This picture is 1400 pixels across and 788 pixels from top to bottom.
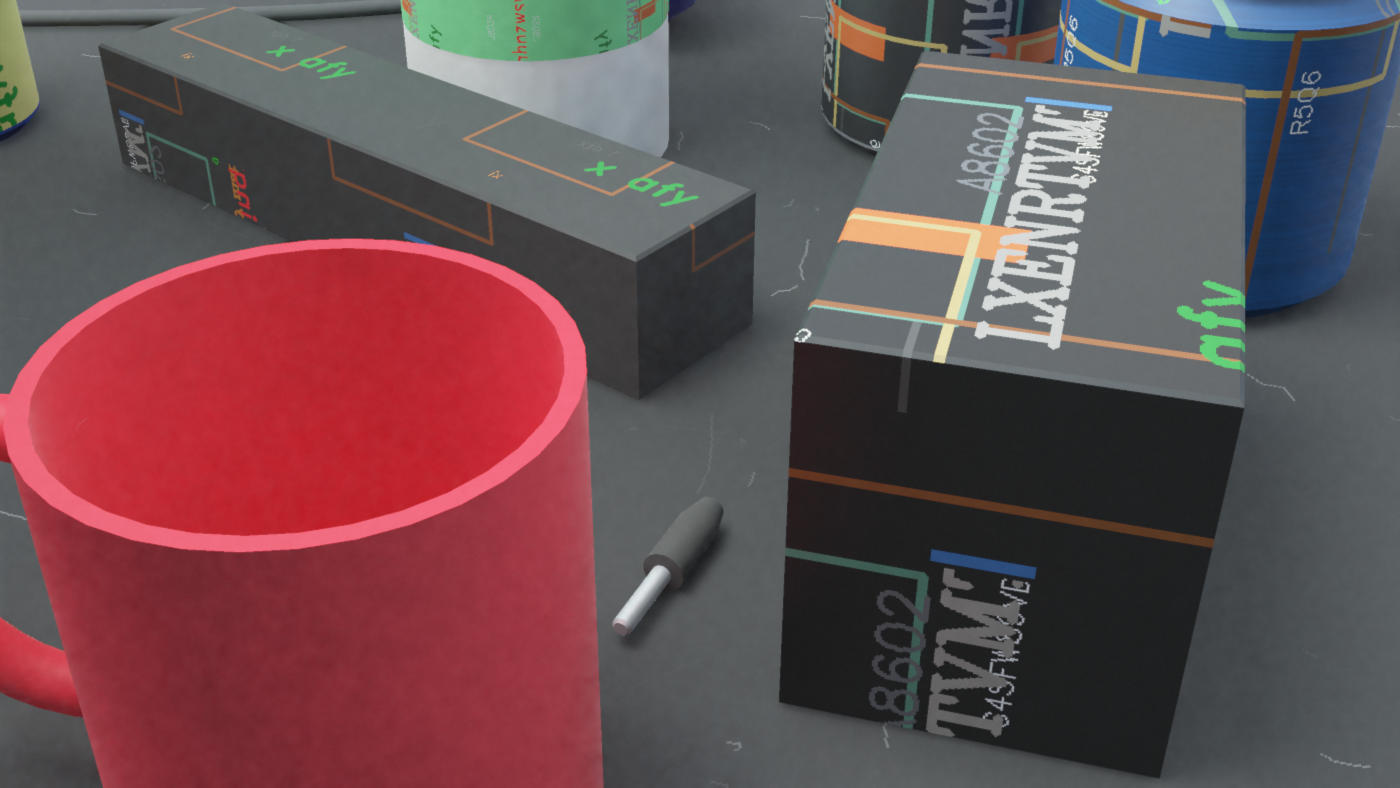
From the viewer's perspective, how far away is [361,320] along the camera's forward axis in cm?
25.9

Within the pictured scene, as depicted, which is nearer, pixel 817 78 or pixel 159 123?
pixel 159 123

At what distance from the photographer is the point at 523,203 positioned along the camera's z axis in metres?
0.37

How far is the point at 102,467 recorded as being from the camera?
0.793ft

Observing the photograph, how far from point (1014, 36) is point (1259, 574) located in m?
0.19

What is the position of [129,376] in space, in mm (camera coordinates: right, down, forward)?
(-85, -3, 243)

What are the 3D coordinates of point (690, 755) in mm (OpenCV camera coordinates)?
(-2, 62, 281)

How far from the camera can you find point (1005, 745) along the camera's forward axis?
281 mm

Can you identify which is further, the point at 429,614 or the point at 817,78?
the point at 817,78

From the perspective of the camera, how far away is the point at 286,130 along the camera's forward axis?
16.28 inches

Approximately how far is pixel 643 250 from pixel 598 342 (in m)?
0.03

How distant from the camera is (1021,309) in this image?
0.26 m

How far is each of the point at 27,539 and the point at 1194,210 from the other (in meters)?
0.23

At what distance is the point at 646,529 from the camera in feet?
1.09

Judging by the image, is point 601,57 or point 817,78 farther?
point 817,78

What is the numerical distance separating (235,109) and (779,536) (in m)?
0.20

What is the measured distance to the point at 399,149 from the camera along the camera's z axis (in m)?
0.40
